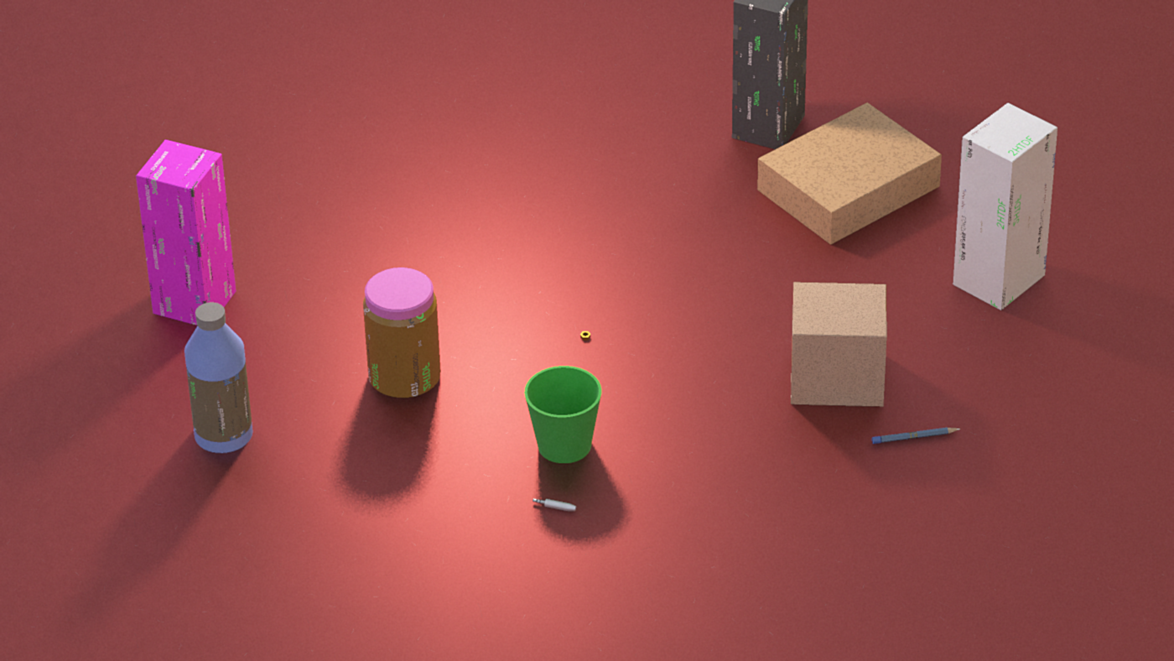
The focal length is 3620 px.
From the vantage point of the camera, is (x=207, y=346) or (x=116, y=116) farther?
(x=116, y=116)

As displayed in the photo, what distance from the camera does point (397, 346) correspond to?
3815mm

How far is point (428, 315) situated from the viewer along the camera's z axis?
380.9 centimetres

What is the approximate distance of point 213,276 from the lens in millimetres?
3940

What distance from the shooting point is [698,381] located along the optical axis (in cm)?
388.2

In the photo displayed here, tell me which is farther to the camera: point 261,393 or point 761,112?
point 761,112

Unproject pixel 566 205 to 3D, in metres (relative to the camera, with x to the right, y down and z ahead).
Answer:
(-0.023, -0.142, 4.114)

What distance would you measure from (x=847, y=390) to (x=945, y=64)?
24.51 inches

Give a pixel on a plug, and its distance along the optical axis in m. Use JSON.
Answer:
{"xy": [556, 504], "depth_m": 3.731}

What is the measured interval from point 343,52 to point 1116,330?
101.5 cm

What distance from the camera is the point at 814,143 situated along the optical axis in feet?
13.505

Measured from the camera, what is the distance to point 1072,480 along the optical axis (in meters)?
3.756

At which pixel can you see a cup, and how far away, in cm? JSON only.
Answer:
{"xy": [563, 411], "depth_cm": 381.6}

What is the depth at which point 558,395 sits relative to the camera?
3805mm

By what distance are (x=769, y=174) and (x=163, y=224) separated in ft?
2.281

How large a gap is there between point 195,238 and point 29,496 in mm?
335

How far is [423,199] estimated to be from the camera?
4.126 m

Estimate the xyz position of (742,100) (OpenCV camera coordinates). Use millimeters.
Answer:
(179, -264, 4159)

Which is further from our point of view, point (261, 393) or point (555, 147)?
point (555, 147)
